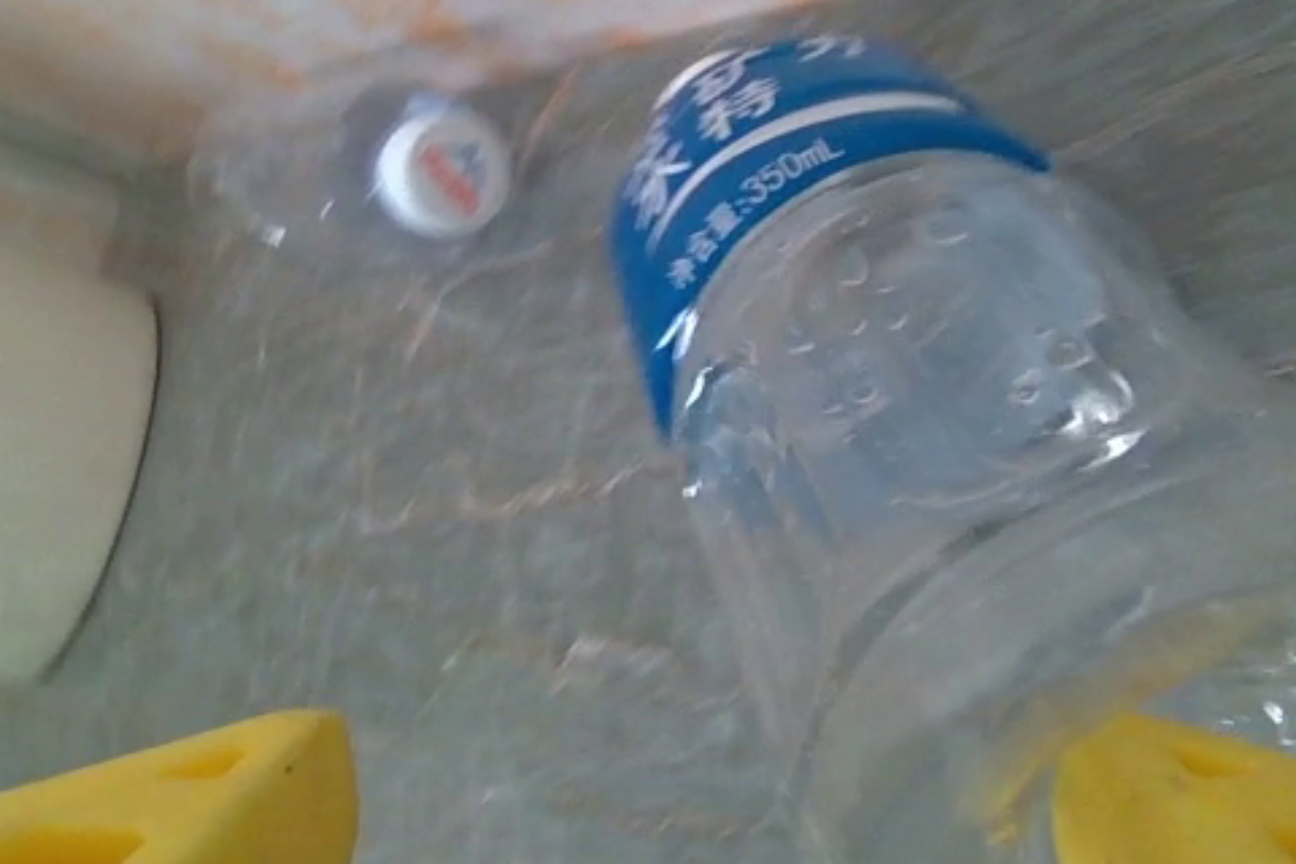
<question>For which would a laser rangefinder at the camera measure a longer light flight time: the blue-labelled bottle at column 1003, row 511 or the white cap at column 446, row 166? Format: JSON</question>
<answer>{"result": "the white cap"}</answer>
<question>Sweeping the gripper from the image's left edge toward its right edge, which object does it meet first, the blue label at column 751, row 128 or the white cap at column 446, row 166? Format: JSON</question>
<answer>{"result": "the white cap"}</answer>
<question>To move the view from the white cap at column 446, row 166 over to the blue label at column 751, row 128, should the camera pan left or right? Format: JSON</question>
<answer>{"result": "right"}</answer>
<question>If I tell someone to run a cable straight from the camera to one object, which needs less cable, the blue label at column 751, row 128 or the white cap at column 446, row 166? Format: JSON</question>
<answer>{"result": "the blue label"}</answer>
